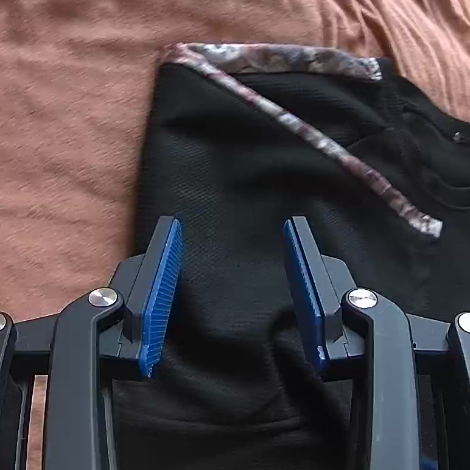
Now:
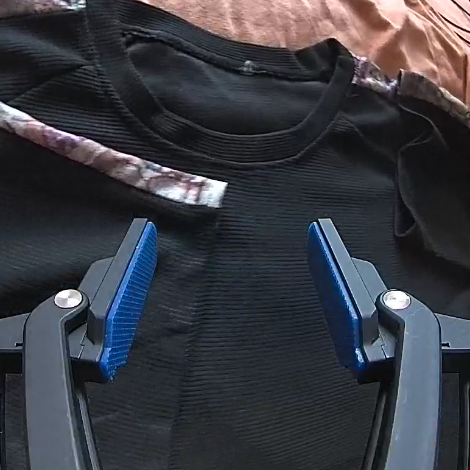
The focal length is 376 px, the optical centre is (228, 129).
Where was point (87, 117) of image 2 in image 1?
[388, 166]
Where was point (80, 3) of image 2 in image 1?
[378, 75]
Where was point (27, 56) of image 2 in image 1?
[355, 114]
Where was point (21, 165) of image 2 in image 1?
[358, 200]
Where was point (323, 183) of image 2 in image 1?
out of view
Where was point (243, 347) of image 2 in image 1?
hidden
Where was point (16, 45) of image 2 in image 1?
[346, 104]
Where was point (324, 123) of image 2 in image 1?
out of view
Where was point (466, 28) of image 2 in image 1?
out of view
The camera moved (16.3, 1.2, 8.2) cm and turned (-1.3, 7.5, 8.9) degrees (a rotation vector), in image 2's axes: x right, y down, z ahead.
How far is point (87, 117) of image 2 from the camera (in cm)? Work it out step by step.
In image 1: (388, 166)
Lens distortion: too large to triangulate
Depth: about 19.3 cm
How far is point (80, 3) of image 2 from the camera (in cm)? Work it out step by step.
In image 1: (378, 75)
Lens distortion: too large to triangulate
Depth: about 20.8 cm
